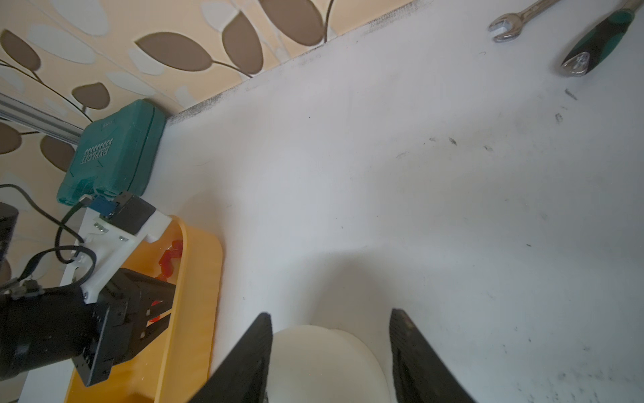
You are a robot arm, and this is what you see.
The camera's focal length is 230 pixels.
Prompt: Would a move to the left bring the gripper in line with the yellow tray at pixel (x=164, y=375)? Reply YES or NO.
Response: YES.

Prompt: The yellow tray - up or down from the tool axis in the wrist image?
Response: Down.

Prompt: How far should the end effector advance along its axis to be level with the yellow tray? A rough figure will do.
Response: Approximately 57mm.

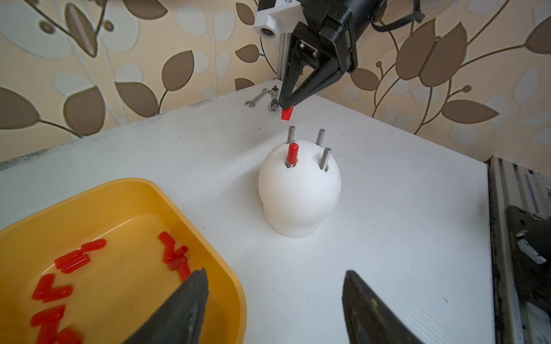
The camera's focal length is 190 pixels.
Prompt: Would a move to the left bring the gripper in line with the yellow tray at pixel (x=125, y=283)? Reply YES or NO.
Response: YES.

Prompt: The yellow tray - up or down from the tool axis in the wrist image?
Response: Down.

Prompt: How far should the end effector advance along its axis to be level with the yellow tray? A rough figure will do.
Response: Approximately 81mm.

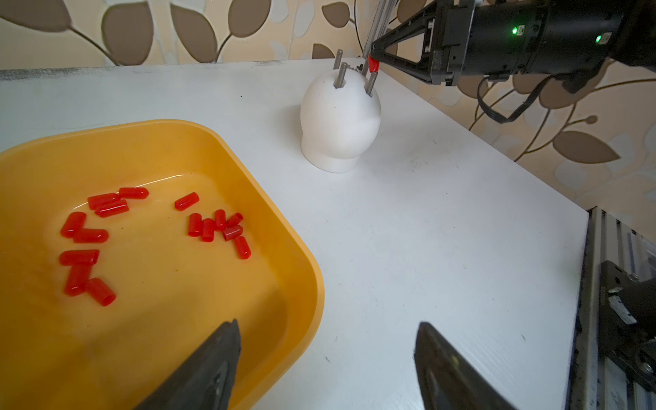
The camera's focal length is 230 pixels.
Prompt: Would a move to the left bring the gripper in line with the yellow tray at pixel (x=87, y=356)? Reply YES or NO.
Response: YES.

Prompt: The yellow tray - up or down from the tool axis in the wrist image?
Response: Down.

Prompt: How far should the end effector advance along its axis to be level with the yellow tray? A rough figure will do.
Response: Approximately 35mm.

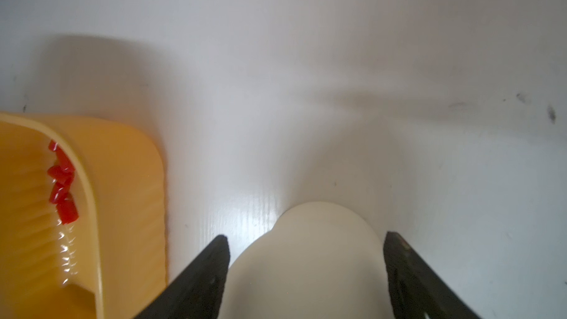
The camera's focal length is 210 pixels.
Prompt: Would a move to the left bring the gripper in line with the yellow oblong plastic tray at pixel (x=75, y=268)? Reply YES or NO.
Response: YES.

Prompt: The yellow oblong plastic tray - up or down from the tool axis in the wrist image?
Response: Down.

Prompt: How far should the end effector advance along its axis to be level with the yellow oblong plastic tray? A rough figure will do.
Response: Approximately 82mm.

